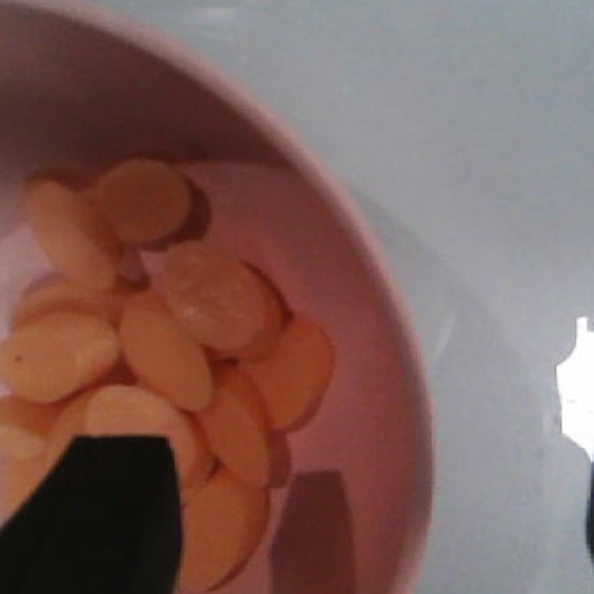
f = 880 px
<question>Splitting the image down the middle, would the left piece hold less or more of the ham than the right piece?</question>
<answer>more</answer>
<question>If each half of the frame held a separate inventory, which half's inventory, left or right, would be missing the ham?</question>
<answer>right</answer>
